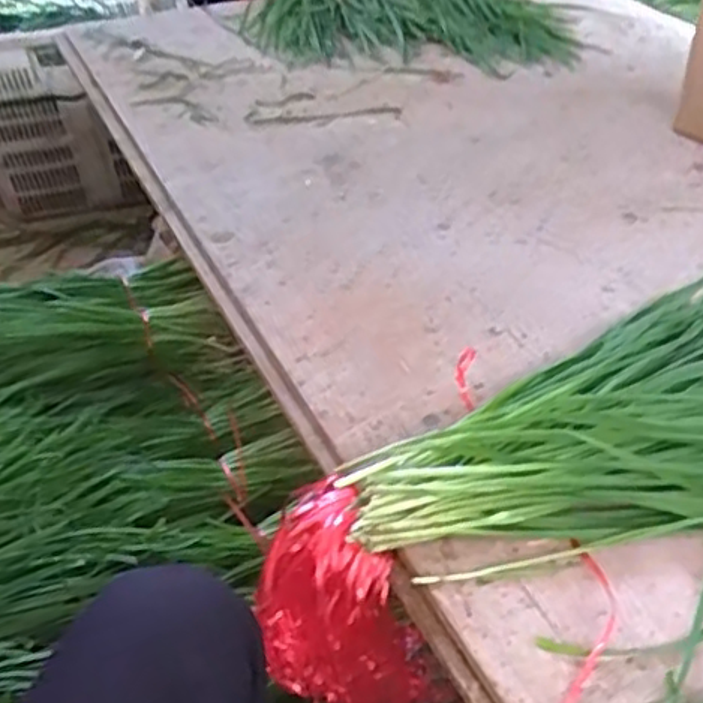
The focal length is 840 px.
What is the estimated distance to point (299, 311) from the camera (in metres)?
0.809

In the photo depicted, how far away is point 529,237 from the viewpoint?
92.6 centimetres

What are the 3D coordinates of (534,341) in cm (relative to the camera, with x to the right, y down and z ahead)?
(16.8, -0.5, 77.8)

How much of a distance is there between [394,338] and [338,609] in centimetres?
27.6

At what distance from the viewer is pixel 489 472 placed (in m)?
0.577

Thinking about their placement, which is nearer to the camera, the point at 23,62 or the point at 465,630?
the point at 465,630

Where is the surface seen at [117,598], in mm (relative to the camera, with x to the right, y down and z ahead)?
(-134, 143, 470)

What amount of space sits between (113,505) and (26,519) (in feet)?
0.313

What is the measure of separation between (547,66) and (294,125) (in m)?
0.408

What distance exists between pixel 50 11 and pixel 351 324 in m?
1.761

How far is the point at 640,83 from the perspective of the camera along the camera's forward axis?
1291mm

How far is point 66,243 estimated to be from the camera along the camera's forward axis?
1.737 metres

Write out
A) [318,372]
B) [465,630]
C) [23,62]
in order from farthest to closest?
1. [23,62]
2. [318,372]
3. [465,630]

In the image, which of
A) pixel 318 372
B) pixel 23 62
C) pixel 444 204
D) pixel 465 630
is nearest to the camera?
pixel 465 630

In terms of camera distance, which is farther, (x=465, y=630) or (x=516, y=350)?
(x=516, y=350)

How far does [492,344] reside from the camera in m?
0.773

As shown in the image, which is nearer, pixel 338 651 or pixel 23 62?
pixel 338 651

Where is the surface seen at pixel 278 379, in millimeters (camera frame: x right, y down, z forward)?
(-65, 30, 760)

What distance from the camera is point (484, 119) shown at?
1170mm

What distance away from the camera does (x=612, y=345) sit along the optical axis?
2.332ft

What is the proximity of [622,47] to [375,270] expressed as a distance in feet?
2.546

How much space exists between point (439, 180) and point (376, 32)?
0.496 meters

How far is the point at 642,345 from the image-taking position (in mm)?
717
